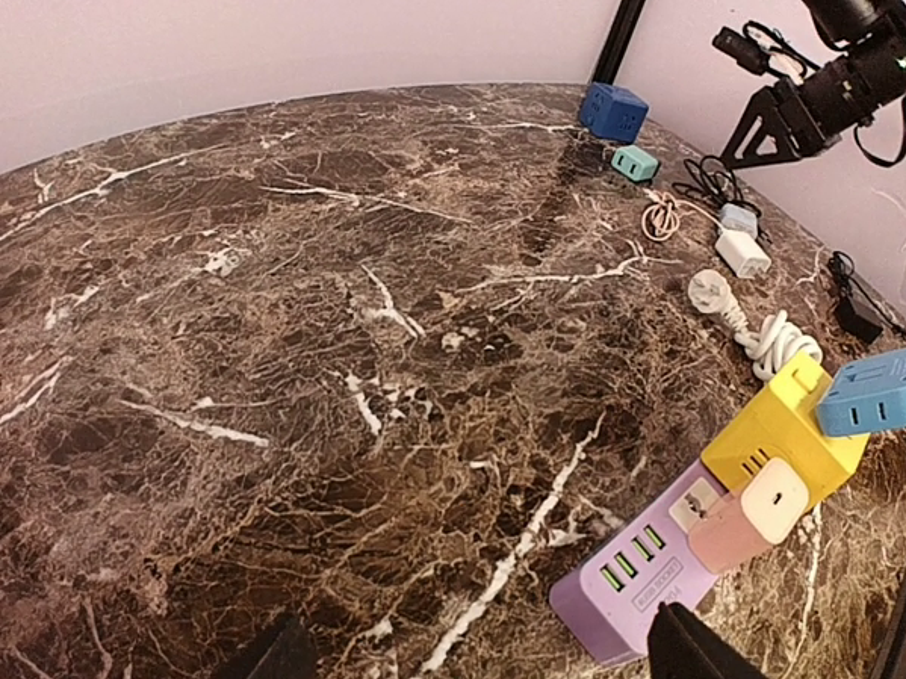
Question: Which is closer to the robot gripper's fingertips: the blue adapter @ <882, 392>, or the purple power strip?
[a] the purple power strip
[b] the blue adapter
Answer: a

Question: Based on the image, should the gripper go right or left to line up with the yellow cube adapter @ <775, 425>?
[a] left
[b] right
Answer: b

Question: To get the purple power strip to the yellow cube adapter @ <775, 425>, which way does it have to go in the frame: down or up?
[a] up
[b] down
Answer: a

